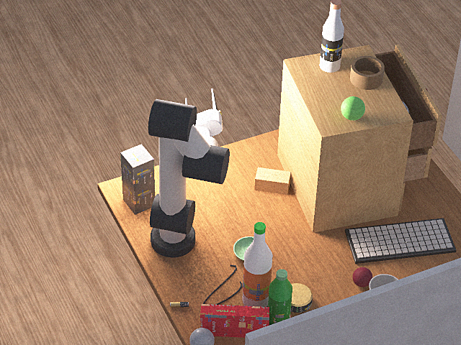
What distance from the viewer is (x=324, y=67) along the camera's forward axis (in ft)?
12.150

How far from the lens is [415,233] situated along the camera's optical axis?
3.760 metres

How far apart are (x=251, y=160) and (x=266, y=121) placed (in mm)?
1505

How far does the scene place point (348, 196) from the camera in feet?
12.169

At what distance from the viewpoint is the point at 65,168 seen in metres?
5.251

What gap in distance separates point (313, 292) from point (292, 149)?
0.466m

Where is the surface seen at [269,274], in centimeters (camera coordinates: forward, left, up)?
(347.9, -10.4, -27.8)

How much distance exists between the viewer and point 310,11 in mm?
6045

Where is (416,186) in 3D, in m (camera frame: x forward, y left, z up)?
(3.924, -0.568, -0.043)

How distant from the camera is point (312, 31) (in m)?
5.935

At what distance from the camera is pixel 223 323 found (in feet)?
11.320

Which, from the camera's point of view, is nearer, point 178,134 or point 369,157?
point 178,134

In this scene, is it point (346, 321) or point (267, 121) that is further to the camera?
point (267, 121)

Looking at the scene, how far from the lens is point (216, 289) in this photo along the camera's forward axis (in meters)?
3.607

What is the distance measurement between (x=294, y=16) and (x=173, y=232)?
101.12 inches

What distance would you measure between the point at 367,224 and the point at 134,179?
703mm

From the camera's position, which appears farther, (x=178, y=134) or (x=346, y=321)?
(x=178, y=134)
